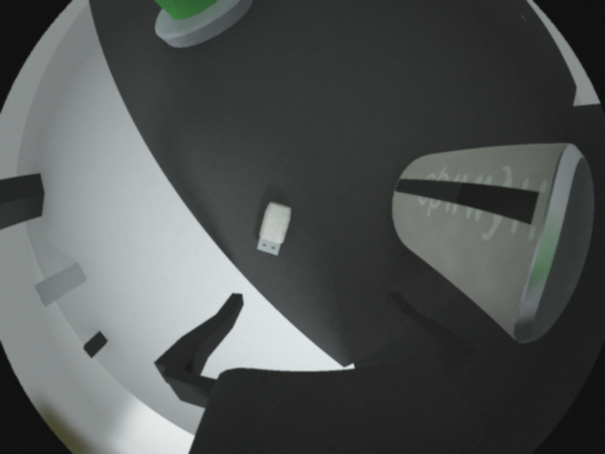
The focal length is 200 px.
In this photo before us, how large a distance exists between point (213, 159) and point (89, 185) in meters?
1.688

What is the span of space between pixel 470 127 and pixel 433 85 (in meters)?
0.047

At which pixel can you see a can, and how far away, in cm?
[493,227], 4.0 cm

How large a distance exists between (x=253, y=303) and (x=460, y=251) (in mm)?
1047

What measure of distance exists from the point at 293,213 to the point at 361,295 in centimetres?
8.2

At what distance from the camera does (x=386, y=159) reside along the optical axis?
12.0cm

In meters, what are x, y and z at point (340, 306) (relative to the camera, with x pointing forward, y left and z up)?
(0.147, -0.030, -0.062)

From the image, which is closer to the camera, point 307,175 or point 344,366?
point 307,175

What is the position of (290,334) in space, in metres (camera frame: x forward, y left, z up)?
(1.021, 0.069, -0.604)

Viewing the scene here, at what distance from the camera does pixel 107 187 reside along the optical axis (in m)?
0.850

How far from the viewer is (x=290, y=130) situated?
0.118m

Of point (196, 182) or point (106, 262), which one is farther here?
point (106, 262)

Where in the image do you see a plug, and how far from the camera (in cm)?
[274,228], 12.4 cm

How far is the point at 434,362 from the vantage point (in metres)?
0.041

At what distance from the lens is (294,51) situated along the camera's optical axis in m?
0.103

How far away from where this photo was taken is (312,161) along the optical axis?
0.402 feet

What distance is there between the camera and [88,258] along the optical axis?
996mm

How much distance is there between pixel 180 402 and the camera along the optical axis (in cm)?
142.9

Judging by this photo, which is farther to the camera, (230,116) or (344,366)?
(344,366)
